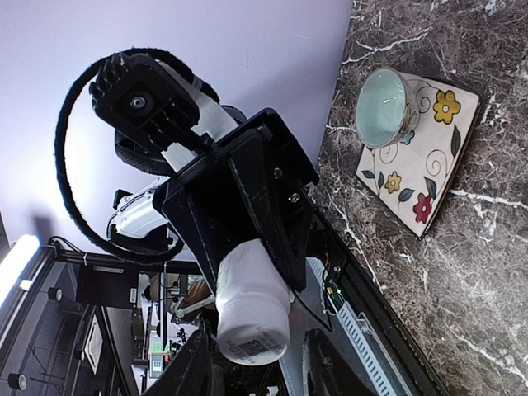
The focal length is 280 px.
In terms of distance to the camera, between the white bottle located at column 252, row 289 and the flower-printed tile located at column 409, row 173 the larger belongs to the flower-printed tile.
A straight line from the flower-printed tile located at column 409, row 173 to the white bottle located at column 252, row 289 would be 37 cm long.
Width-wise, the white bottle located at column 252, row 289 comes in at 3 cm.
